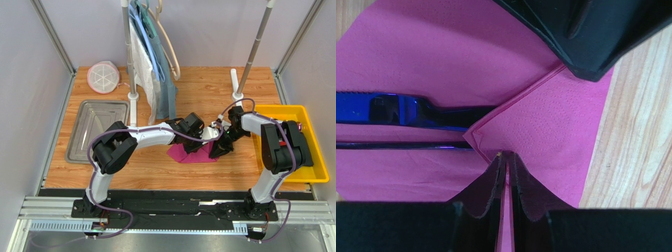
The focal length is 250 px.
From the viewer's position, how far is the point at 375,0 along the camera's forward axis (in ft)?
0.443

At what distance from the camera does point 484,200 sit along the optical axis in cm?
7.8

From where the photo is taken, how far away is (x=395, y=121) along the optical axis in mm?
147

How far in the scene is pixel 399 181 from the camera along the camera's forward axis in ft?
0.525

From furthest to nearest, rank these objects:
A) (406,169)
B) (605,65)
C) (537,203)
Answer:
(406,169)
(605,65)
(537,203)

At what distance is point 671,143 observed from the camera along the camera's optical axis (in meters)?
0.158

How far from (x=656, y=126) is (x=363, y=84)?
0.180m

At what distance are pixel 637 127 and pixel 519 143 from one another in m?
0.076

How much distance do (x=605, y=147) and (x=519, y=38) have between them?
8.6 centimetres

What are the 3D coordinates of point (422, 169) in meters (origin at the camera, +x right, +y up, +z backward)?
(-0.051, -0.027, -0.158)

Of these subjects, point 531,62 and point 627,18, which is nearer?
point 627,18

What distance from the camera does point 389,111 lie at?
14.6 cm

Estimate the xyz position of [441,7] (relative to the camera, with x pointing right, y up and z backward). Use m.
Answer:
(-0.034, 0.064, -0.135)

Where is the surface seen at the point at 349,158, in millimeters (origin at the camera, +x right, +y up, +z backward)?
(-96, -20, -155)

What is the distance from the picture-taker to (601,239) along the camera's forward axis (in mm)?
30

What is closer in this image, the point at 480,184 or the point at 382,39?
the point at 480,184

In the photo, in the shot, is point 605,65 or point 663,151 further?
point 663,151

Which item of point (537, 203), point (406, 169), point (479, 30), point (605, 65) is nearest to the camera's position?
point (537, 203)

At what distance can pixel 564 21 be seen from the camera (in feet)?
0.309

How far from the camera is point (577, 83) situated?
0.145 m

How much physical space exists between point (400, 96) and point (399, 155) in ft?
0.122

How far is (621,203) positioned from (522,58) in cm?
11.8

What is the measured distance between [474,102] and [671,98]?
0.121m
